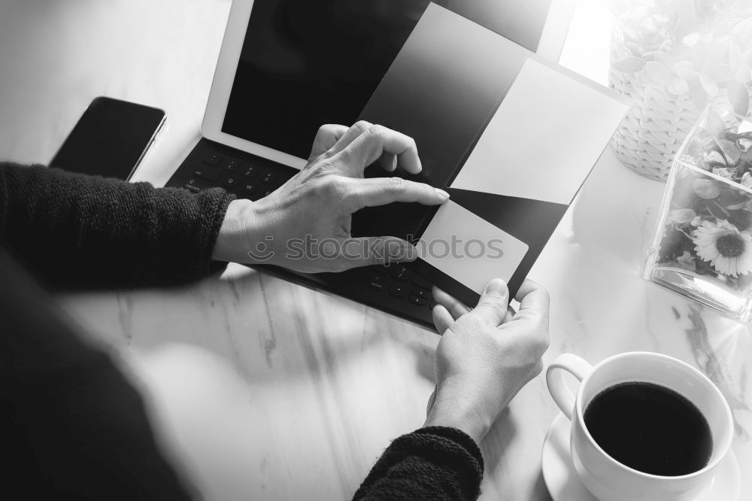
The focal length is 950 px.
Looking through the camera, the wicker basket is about 80.5 centimeters away.
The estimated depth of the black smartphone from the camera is 89.4 centimeters.
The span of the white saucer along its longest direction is 14.8 centimeters.
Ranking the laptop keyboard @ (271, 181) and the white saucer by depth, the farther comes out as the laptop keyboard.
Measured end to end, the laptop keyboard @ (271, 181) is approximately 25.8 centimeters.
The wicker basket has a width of 13.7 centimeters.
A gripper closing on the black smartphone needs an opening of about 8.0 centimeters.
